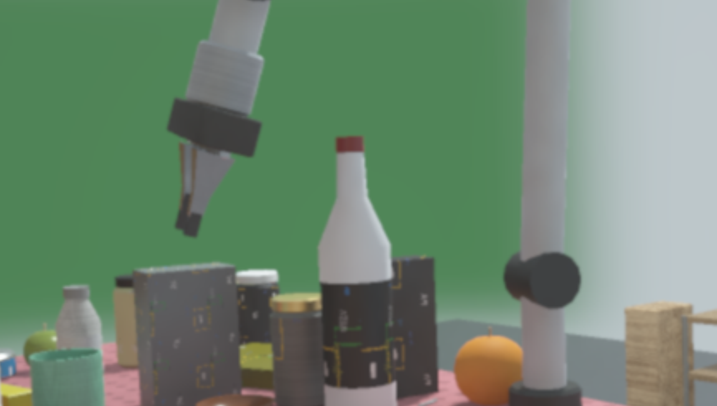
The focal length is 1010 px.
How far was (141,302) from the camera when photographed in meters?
1.161

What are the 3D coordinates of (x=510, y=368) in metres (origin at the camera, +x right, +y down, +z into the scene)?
(0.163, 0.178, 1.080)

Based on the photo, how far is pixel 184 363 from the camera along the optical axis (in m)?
1.154

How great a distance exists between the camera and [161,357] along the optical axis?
114.1 cm

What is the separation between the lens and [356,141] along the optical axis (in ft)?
3.477

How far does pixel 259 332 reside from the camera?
1482 mm

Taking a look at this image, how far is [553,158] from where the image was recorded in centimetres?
102.0

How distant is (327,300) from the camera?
105.4 cm

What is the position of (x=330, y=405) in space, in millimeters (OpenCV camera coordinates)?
(-30, 213, 1060)

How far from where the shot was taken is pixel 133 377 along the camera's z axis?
1.370 metres

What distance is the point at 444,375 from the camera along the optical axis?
4.234 feet

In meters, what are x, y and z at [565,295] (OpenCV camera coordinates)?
(0.208, 0.093, 1.016)
